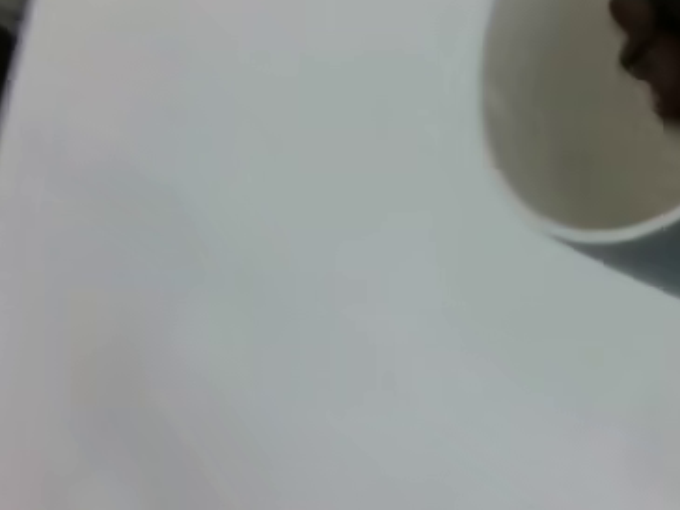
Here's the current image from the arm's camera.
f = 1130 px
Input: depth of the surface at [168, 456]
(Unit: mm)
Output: 473 mm
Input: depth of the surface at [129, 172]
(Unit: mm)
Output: 553 mm
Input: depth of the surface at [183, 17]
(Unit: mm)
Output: 532 mm
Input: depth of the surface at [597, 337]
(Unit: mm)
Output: 294 mm
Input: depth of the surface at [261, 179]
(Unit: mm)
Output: 450 mm
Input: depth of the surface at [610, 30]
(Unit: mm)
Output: 205 mm
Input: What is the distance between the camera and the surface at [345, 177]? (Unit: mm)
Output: 402 mm
